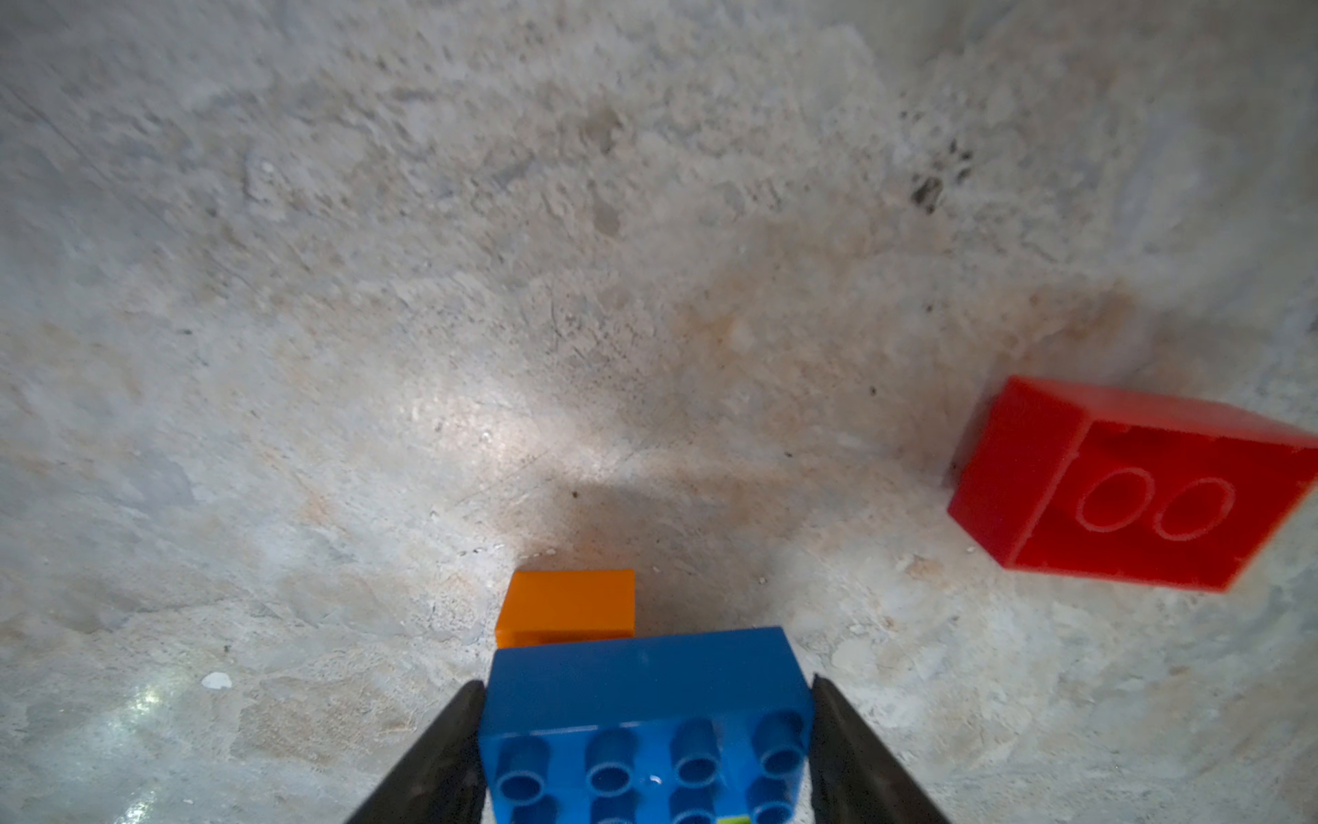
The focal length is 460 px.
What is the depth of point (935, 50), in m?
0.079
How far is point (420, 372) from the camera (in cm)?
10.2
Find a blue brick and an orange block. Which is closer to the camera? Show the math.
Blue brick: pixel (638, 730), depth ≈ 8.0 cm
Orange block: pixel (560, 608), depth ≈ 10.8 cm
Compare the depths: 8.0 < 10.8
Closer: blue brick
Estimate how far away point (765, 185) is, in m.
0.087
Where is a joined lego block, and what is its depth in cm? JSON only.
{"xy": [1119, 485], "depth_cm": 8.9}
